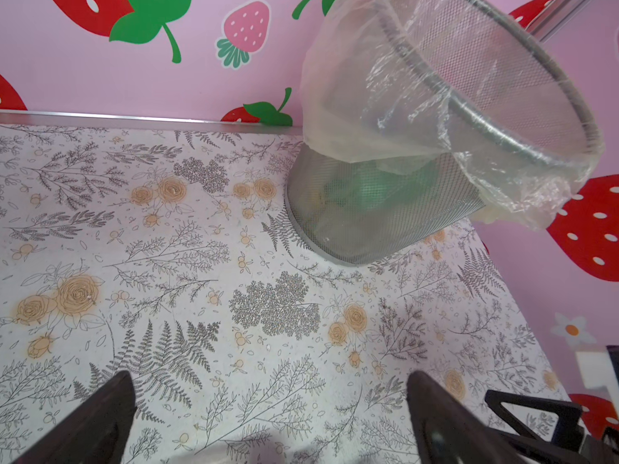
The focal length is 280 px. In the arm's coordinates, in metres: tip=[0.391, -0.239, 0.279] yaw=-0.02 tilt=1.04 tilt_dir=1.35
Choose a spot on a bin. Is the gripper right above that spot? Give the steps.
Bin: pixel (383, 206)
Spot straight below the gripper: (198, 395)
Error right in the picture: about 0.171 m
Error up in the picture: about 0.177 m
Picture right, in the arm's axes = (cos(yaw), sin(yaw)) = (cos(-0.02), sin(-0.02)) = (1.000, -0.020)
Picture up, in the arm's axes = (-sin(yaw), cos(yaw)) = (0.020, 1.000)
Move = error right * picture right + error up * picture up = 0.171 * (1.000, -0.020) + 0.177 * (0.020, 1.000) = (0.175, 0.174) m
Goal = tip + move = (0.391, -0.239) + (0.175, 0.174) = (0.566, -0.065) m
Distance to move = sqrt(0.175^2 + 0.174^2) = 0.247 m
Lined up (within 0.02 m)? 0.247 >= 0.02, so no
